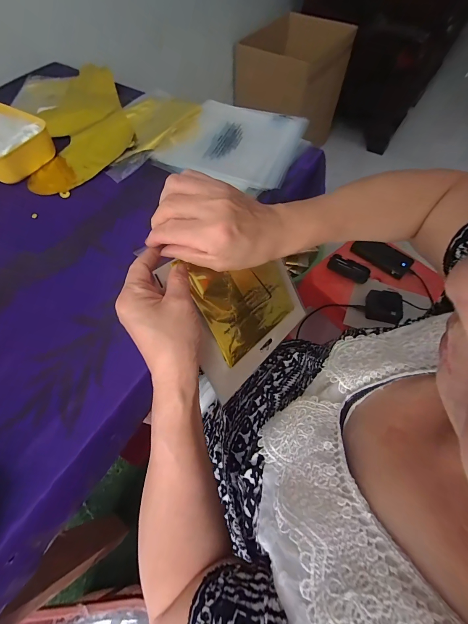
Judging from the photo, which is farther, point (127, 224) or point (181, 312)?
point (127, 224)

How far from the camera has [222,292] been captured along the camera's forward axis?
0.330 meters

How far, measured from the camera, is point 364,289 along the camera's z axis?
2.734ft

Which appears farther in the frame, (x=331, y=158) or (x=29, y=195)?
(x=331, y=158)

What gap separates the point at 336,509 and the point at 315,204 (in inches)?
10.42

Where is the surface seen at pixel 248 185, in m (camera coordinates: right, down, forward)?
(0.023, -0.214, 0.478)

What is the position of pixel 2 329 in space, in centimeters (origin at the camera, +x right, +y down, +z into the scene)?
(-35.9, 2.7, 42.9)

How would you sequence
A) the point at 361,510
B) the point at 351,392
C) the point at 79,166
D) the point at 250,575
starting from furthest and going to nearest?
1. the point at 79,166
2. the point at 351,392
3. the point at 250,575
4. the point at 361,510

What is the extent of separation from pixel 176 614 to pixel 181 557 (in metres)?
0.042

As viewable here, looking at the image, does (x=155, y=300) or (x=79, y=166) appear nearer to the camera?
(x=155, y=300)

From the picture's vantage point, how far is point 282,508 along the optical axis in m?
0.214

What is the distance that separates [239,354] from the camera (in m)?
0.340

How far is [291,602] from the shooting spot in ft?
0.578

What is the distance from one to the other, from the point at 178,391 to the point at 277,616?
145 millimetres

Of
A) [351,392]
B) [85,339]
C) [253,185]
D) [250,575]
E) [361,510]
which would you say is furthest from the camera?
[253,185]

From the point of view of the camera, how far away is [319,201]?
0.307 m

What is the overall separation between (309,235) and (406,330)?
0.442 feet

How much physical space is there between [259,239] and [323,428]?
6.79 inches

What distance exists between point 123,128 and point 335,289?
2.175 feet

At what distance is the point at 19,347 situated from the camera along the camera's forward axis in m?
0.434

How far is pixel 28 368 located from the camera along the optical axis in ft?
1.394

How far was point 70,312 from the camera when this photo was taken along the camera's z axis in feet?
1.650

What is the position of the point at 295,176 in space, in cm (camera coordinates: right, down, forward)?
(10.9, -24.7, 51.9)
